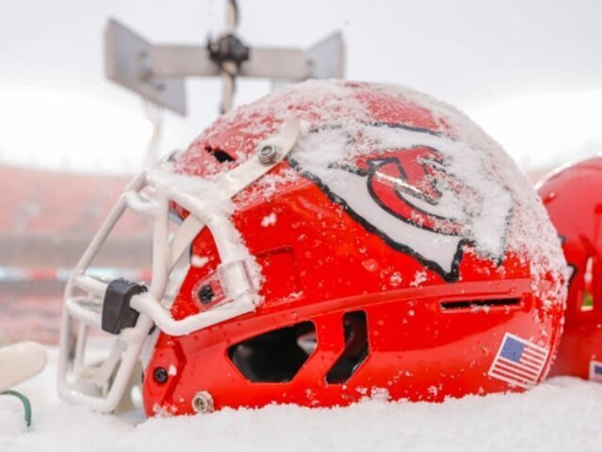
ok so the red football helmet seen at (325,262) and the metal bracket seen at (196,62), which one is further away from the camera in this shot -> the metal bracket
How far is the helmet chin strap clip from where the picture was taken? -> about 58.1 cm
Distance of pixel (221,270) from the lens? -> about 56.7 cm
